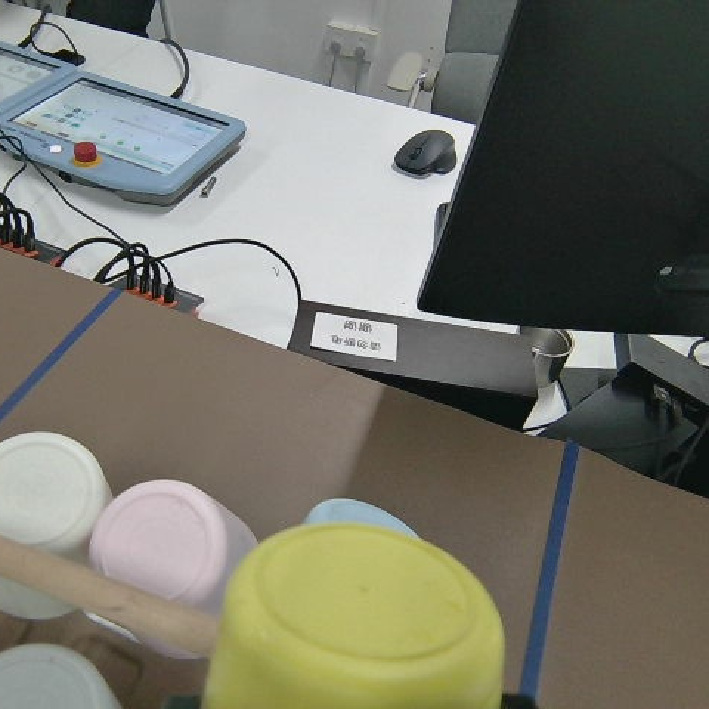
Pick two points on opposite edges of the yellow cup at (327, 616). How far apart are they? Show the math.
True size ~ 4.9 cm
Edges: (222, 616), (498, 616)
Size in pixels = 498 - 222 = 276 px
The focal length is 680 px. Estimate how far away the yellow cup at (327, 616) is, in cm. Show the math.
Distance = focal length * true size / size in pixels = 680 * 4.9 / 276 = 12.1 cm
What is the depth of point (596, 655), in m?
0.417
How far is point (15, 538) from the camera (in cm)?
27.3
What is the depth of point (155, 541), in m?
0.273
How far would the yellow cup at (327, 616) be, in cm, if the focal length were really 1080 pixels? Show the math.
Distance = focal length * true size / size in pixels = 1080 * 4.9 / 276 = 19.2 cm
